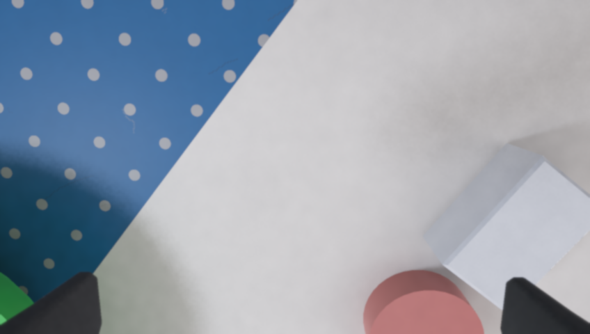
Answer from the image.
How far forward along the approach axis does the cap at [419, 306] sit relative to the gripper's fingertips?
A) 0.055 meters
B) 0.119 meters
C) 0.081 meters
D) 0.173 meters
C
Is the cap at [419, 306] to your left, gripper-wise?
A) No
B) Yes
A
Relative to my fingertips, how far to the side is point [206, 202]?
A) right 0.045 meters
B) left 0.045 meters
B
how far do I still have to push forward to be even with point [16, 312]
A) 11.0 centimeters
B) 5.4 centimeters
B
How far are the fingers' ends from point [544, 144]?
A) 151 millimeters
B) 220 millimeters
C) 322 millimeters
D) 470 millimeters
A
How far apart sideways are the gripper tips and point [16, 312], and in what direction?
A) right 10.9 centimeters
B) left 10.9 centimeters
B
